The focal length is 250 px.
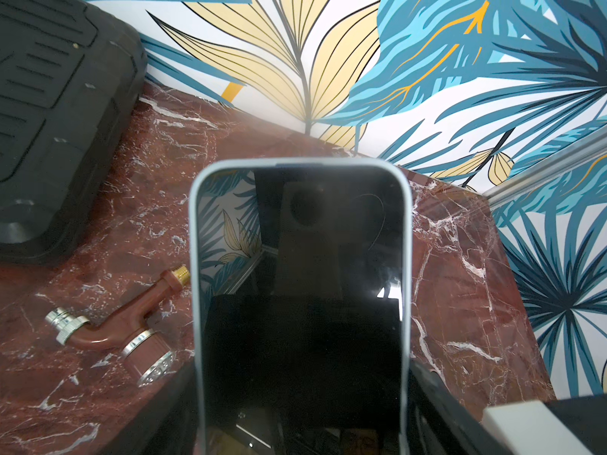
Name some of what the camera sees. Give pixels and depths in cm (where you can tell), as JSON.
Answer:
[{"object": "phone", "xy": [300, 315]}, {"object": "brown tap fitting", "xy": [114, 334], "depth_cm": 22.7}]

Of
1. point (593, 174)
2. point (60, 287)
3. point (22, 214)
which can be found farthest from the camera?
point (593, 174)

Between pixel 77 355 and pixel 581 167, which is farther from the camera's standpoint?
pixel 581 167

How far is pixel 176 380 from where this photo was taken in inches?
3.11

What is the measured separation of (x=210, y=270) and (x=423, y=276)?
439mm

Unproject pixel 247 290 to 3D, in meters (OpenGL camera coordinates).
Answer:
(-0.021, -0.022, -0.093)

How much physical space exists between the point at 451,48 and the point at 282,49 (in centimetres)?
24.5

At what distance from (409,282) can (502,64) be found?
1.567ft

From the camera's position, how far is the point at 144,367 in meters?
0.216

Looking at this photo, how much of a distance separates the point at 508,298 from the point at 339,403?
60.0 centimetres

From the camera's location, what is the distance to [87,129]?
0.775 ft

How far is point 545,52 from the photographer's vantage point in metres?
0.379

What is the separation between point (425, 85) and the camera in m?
0.417

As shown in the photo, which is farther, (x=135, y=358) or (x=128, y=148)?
(x=128, y=148)

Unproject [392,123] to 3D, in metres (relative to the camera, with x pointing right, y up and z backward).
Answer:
(0.167, 0.183, -0.479)

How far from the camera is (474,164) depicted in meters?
0.587

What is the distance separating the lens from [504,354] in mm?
459

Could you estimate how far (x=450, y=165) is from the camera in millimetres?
587
